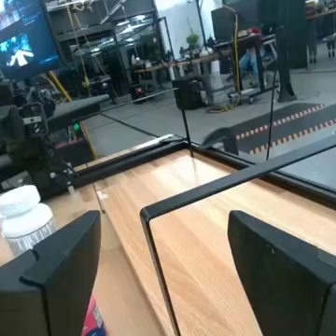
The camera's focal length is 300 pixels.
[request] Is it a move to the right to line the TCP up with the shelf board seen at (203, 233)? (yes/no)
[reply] Yes
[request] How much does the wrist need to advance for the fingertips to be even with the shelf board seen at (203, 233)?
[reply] 214 mm
